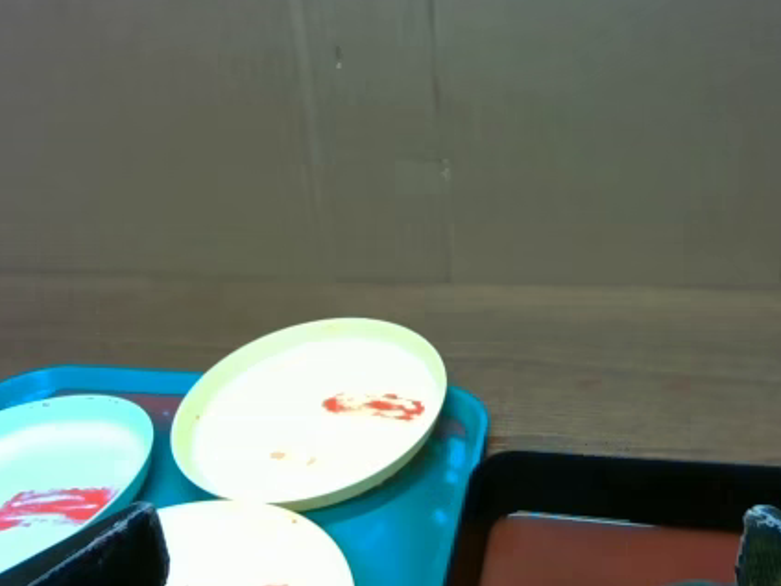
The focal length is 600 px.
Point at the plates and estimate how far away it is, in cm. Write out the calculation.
Position in the image: (307, 422)
Endpoints: (174, 450), (445, 382)
Apparent size = √((445 − 174)² + (450 − 382)²) = 279 px
Physical size ≈ 18.2 cm
Distance = focal length × physical size ÷ apparent size = 600 × 18.2 ÷ 279 = 39.1 cm
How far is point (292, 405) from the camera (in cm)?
43.0
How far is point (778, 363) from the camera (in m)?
0.460
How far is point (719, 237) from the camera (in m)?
0.569
